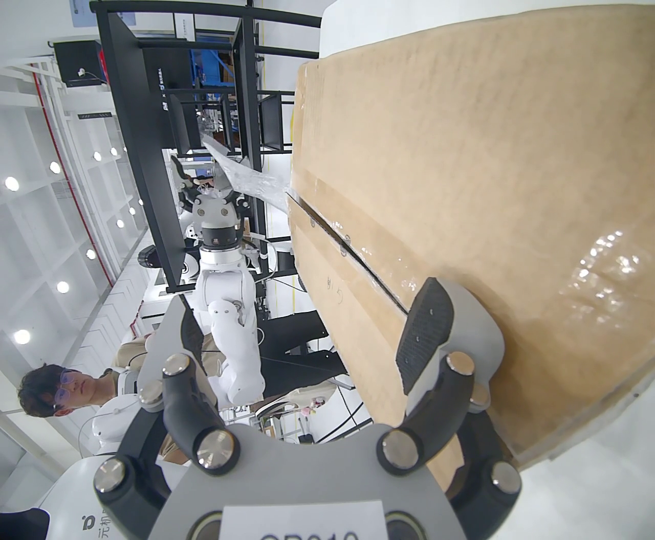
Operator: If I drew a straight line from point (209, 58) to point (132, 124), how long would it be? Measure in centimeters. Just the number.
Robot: 334.4
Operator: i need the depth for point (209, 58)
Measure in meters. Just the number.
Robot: 2.923
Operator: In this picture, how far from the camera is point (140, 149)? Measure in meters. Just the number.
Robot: 0.682
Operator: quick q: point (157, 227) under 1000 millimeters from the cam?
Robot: yep
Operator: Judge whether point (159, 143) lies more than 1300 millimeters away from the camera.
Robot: nope
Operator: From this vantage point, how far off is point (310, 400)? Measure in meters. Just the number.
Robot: 1.397
